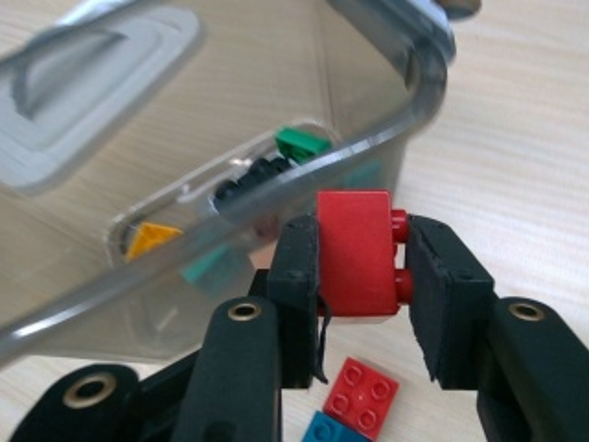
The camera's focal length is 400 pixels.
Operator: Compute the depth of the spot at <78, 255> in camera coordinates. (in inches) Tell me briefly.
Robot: Close to 12.1 in.
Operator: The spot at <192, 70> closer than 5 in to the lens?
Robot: No
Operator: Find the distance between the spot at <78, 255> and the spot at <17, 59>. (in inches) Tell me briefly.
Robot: roughly 5.5 in
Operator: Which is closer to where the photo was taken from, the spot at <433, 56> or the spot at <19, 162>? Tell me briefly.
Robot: Pretty sure it's the spot at <433, 56>.
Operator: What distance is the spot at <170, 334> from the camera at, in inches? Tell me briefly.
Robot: It's 8.9 in away.
